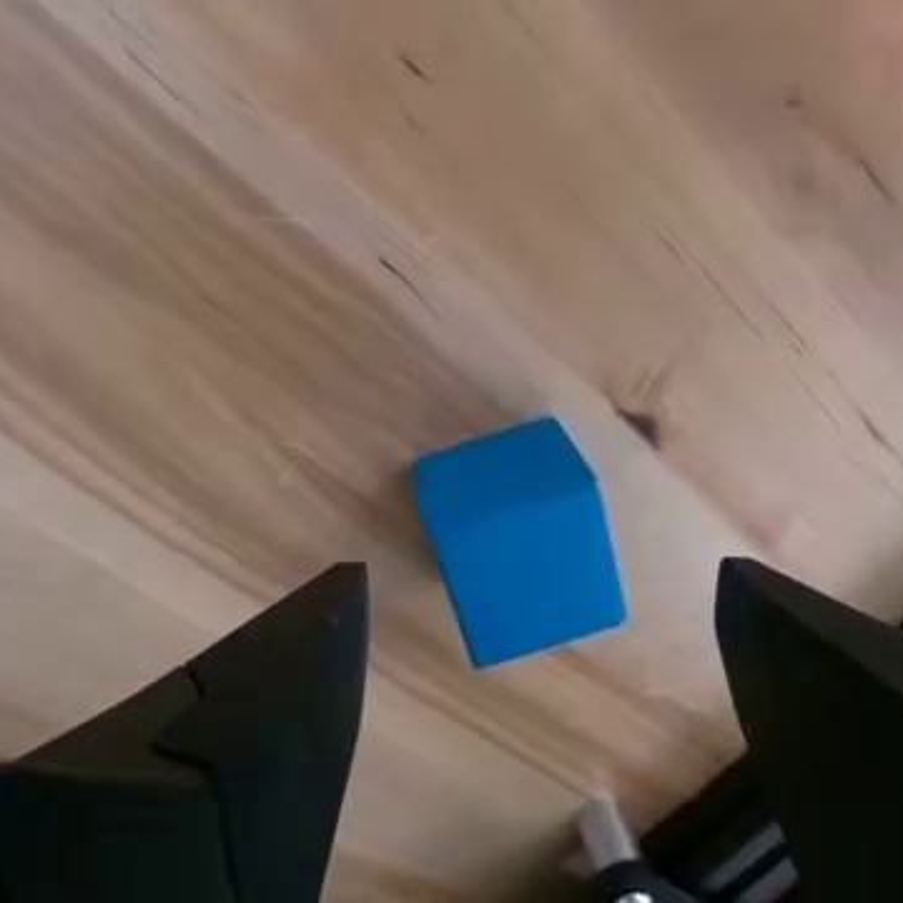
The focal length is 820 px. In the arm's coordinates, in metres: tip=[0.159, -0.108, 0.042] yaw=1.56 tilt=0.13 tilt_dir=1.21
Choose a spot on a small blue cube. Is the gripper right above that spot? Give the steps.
Small blue cube: at (505, 490)
Going straight down, the gripper lands at: (519, 497)
Offset right in the picture ≈ -0.001 m
Offset up in the picture ≈ -0.001 m
Picture right, in the arm's axes = (cos(yaw), sin(yaw)) = (cos(1.56), sin(1.56)) = (0.011, 1.000)
Picture up, in the arm's axes = (-sin(yaw), cos(yaw)) = (-1.000, 0.011)
Move = offset right · picture right + offset up · picture up = -0.001 · (0.011, 1.000) + (-0.001) · (-1.000, 0.011) = (0.001, -0.001) m
Target = tip + move = (0.159, -0.108) + (0.001, -0.001) = (0.160, -0.109) m
Length of the move = √(0.001² + (-0.001)²) = 0.001 m
Lined up (within 0.02 m)? 0.001 < 0.02, so yes
